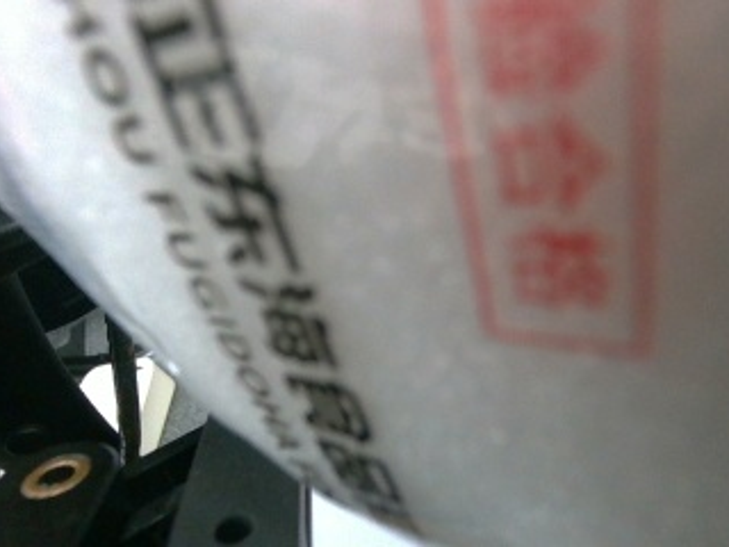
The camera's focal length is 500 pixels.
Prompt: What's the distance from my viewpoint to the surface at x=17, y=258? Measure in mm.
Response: Around 219 mm.

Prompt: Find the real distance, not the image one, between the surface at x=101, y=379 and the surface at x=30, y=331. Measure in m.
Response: About 1.033 m, straight-line.

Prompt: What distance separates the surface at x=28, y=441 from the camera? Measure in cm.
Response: 29.8 cm from the camera.

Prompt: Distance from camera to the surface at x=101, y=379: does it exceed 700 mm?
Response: yes

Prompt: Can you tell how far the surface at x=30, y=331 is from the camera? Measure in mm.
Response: I'd say 268 mm.

